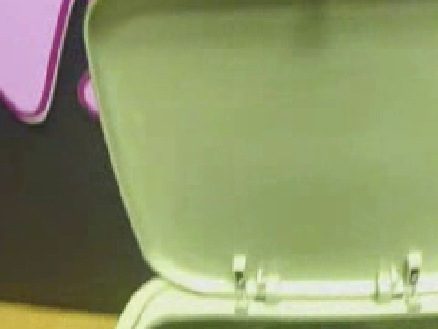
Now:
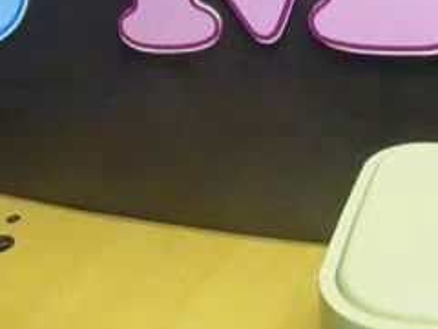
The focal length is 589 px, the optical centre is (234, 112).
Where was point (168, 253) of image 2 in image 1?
out of view
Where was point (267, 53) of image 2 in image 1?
[39, 132]
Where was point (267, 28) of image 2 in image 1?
[31, 104]
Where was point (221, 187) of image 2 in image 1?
[22, 267]
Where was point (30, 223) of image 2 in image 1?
out of view
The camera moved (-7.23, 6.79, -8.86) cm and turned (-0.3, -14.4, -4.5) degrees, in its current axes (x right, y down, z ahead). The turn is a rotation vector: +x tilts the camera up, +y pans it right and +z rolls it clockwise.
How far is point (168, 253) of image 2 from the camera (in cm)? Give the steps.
In image 1: out of view, so can't triangulate
Depth ≈ 75.4 cm
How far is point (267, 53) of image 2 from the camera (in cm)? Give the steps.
In image 1: (39, 132)
Lens distortion: too large to triangulate
Depth ≈ 56.7 cm
